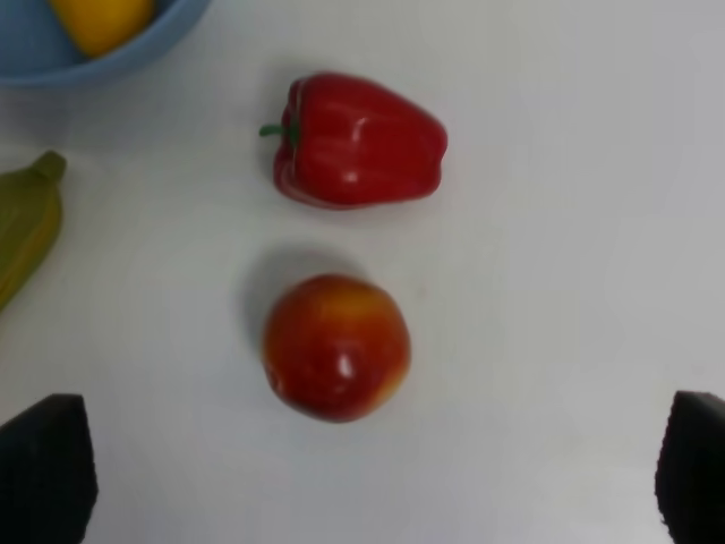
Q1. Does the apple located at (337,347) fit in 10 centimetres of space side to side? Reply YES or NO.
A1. YES

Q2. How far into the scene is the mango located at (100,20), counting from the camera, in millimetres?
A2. I'd say 346 millimetres.

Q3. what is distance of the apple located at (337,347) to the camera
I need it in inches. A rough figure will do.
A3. 13 inches.

